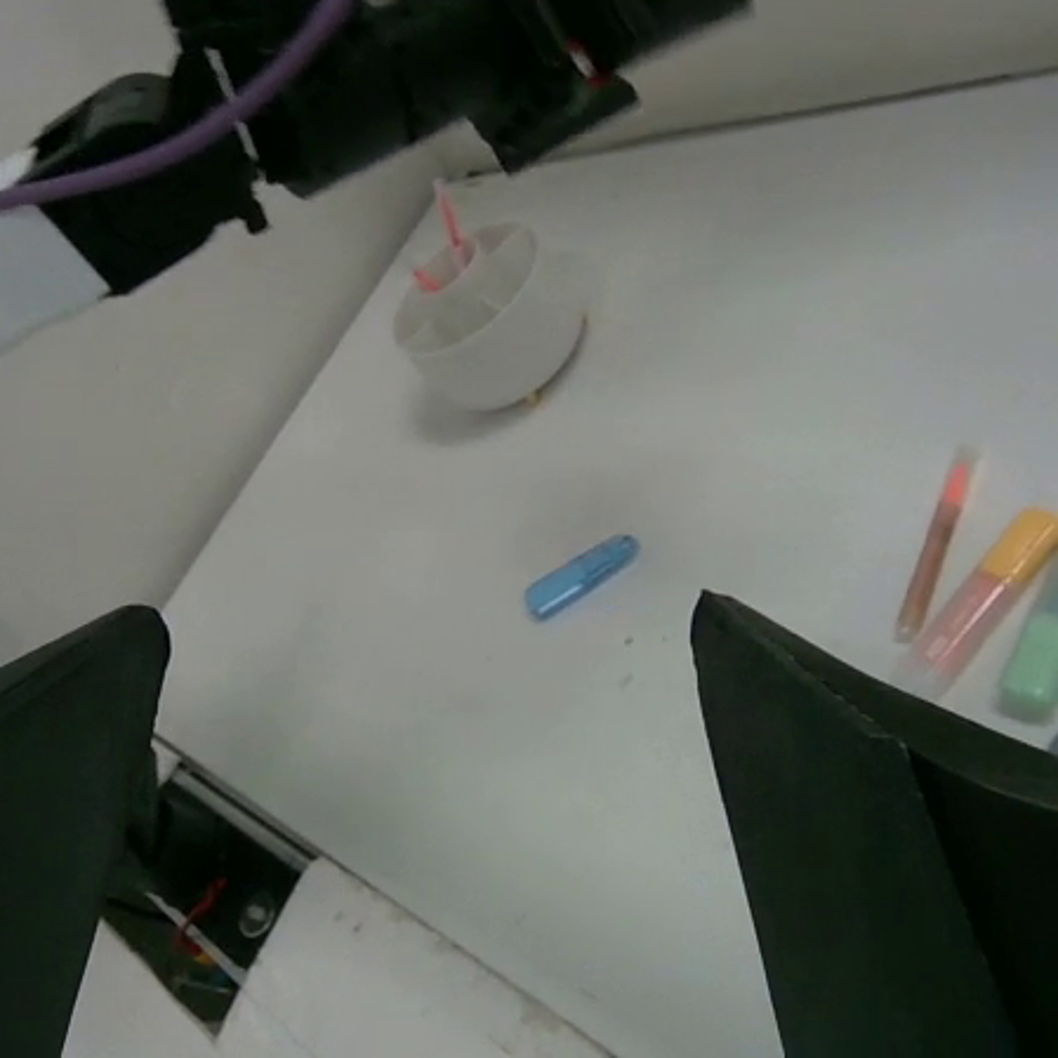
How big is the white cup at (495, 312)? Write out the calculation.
Physical size ≈ 14.2 cm
Endpoints: (442, 395), (538, 247)
Size in the image = sqrt((538 - 442)^2 + (395 - 247)^2) = 176 px
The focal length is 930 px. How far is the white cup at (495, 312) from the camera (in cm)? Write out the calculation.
Distance = focal length * physical size / size in the image = 930 * 14.2 / 176 = 75.0 cm
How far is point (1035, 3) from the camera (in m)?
0.642
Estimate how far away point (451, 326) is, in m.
0.758
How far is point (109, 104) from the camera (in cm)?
37.0
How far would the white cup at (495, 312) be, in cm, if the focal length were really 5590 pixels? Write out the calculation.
Distance = focal length * physical size / size in the image = 5590 * 14.2 / 176 = 451.0 cm
